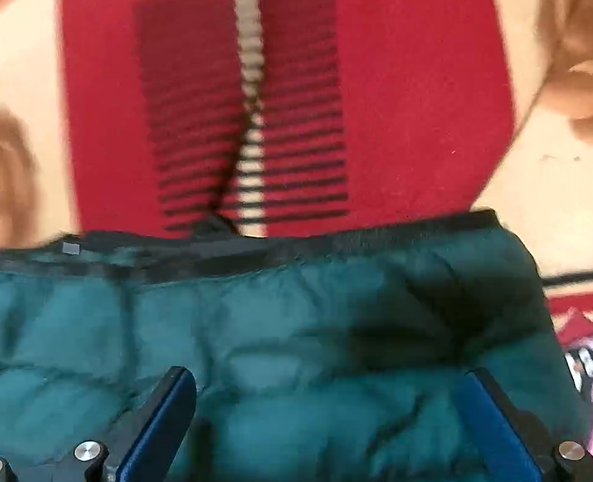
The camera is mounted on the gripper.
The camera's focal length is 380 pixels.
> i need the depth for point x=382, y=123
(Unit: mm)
About 165 millimeters.
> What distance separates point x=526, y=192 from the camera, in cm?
16 centimeters or so.
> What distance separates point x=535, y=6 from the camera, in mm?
Maybe 133 millimeters.
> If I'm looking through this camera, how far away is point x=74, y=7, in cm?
Roughly 17 centimeters from the viewpoint.
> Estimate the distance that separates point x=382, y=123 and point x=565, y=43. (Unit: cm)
The distance is about 12 centimeters.
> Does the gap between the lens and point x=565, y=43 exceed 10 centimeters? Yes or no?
yes
